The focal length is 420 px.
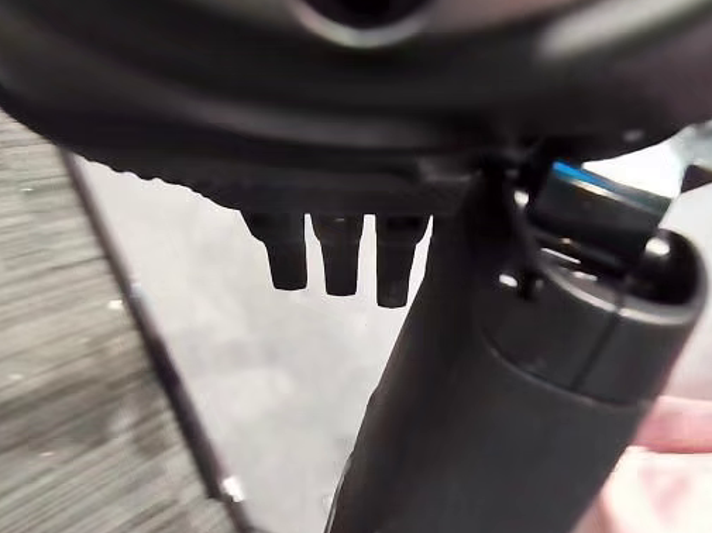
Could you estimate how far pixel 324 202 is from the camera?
0.078 meters

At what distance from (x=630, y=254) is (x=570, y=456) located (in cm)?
3.2

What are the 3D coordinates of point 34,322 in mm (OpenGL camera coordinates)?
(-477, -85, -671)

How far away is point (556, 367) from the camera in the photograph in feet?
0.189

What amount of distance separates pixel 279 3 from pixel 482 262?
40mm

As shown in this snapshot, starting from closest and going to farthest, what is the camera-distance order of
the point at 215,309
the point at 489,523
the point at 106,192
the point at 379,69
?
the point at 379,69 → the point at 489,523 → the point at 215,309 → the point at 106,192

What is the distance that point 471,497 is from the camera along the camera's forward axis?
0.230 ft

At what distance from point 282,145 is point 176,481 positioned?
802 millimetres

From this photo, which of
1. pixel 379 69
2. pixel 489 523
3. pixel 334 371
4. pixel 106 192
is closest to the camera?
pixel 379 69

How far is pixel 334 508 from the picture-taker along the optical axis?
0.321 ft

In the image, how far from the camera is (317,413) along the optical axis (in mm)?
516

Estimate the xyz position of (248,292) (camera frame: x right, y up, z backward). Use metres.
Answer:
(-0.132, -0.034, -0.540)

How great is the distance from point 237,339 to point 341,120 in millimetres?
586

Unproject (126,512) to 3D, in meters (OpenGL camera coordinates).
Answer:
(-0.350, -0.378, -0.657)

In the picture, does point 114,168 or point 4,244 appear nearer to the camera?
point 114,168

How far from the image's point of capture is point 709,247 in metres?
0.189

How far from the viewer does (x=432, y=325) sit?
0.071 m

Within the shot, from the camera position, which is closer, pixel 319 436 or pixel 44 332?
pixel 319 436

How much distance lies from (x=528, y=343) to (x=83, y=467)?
0.782 metres

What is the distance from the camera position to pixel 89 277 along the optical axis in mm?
732

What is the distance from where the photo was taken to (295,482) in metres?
0.626

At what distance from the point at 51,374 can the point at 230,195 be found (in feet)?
2.435
